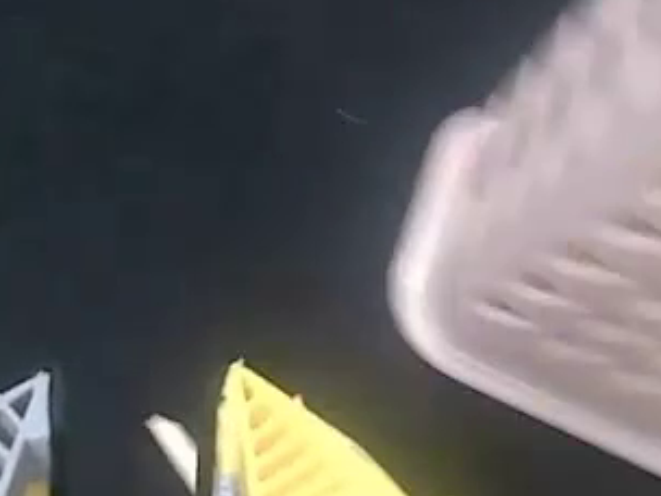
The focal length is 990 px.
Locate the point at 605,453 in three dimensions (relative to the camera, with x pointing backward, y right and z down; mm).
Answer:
(-246, 63, 48)

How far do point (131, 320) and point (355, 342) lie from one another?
53mm

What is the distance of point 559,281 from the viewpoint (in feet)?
0.644

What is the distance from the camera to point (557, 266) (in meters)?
0.195

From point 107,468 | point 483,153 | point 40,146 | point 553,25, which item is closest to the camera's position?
point 107,468

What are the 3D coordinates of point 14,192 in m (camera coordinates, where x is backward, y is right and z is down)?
(-0.222, -0.073, -0.013)

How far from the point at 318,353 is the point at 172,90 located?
7.5 cm

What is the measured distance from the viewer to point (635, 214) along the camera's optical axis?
17.1cm

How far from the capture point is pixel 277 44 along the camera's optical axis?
0.260m

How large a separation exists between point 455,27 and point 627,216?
0.399ft

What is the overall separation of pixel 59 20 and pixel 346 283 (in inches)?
3.82

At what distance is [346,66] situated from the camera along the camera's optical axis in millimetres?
264

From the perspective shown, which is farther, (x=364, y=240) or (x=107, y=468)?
(x=364, y=240)

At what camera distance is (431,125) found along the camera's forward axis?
0.266 metres

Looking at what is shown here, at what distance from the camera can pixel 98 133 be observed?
23.5 centimetres

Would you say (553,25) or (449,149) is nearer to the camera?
(449,149)

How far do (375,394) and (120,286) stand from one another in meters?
0.064

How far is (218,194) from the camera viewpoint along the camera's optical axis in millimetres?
239

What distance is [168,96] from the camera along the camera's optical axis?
24.4cm

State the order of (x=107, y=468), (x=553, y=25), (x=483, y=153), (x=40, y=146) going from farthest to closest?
(x=553, y=25)
(x=483, y=153)
(x=40, y=146)
(x=107, y=468)

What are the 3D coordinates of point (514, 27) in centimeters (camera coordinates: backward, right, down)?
(-28.6, 4.9, -6.1)

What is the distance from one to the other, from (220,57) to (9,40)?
2.10 inches

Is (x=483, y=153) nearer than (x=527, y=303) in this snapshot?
No
